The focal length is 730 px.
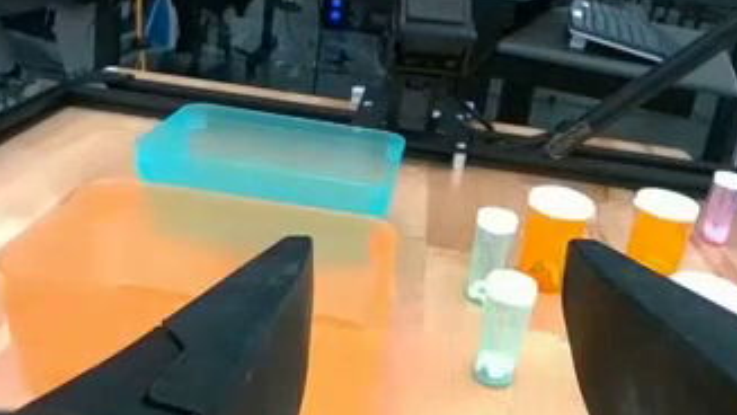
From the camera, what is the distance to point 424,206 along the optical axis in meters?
0.64

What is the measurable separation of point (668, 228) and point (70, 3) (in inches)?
73.96

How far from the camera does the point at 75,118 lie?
736 millimetres

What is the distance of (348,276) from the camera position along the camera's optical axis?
0.45 metres

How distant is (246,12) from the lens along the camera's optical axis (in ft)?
8.50

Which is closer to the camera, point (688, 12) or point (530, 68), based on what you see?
point (530, 68)

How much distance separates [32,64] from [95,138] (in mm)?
1800

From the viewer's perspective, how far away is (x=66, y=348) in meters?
0.35

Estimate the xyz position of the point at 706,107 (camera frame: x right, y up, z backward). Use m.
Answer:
(0.452, 0.135, -0.961)

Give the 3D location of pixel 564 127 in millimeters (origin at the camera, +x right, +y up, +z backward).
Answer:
(214, 88, -790)

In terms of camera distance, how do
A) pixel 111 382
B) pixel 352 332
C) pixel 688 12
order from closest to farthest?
pixel 111 382 → pixel 352 332 → pixel 688 12

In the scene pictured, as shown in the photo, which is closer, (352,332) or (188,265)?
(352,332)

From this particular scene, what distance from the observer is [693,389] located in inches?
2.76

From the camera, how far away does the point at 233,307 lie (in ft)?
0.27

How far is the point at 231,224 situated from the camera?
44.7cm

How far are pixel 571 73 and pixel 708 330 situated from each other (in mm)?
1291

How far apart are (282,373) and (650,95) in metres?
0.74

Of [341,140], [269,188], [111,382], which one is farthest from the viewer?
[341,140]

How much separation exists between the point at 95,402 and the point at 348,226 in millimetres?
380

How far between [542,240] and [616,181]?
296mm

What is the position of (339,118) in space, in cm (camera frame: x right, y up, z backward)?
(-3.3, 10.1, -81.9)

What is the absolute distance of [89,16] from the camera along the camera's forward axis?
2013mm

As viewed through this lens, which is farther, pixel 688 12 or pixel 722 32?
pixel 688 12
